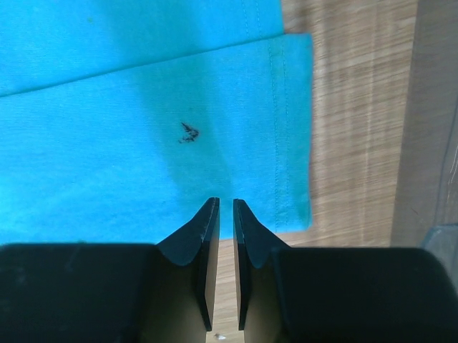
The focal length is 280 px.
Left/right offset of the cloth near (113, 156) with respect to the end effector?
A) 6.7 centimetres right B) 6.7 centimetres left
B)
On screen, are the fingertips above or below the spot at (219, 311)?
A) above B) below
A)
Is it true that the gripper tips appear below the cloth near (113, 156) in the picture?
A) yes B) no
A)
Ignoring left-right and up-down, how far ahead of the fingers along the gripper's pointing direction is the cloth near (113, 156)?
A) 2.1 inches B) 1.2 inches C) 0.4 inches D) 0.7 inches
B)
